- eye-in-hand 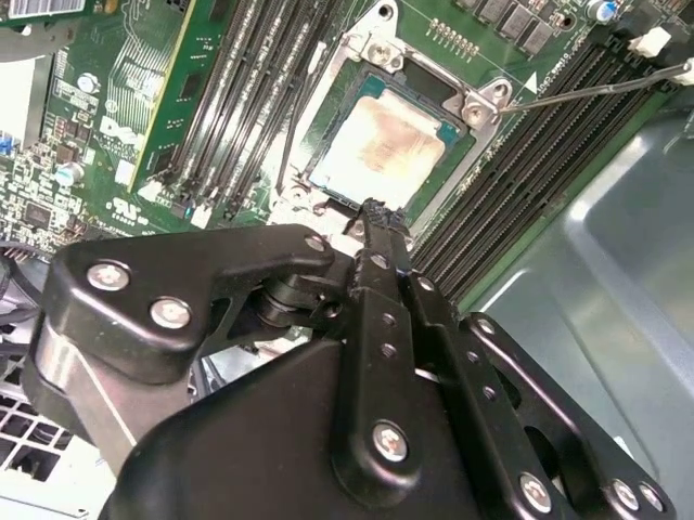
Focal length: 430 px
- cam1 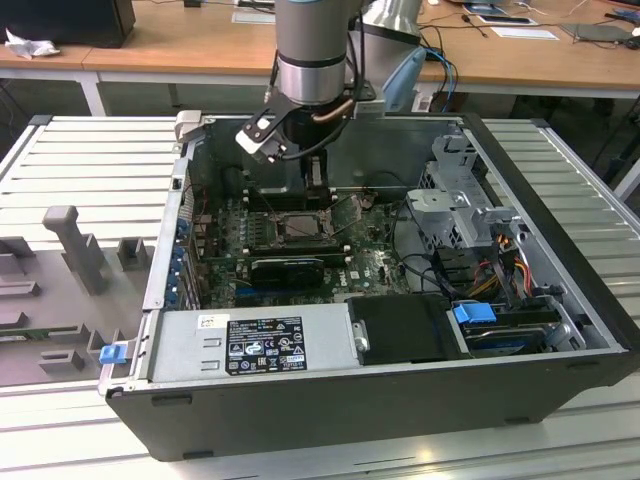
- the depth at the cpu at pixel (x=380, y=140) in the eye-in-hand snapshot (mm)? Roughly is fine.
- Its depth is about 180 millimeters.
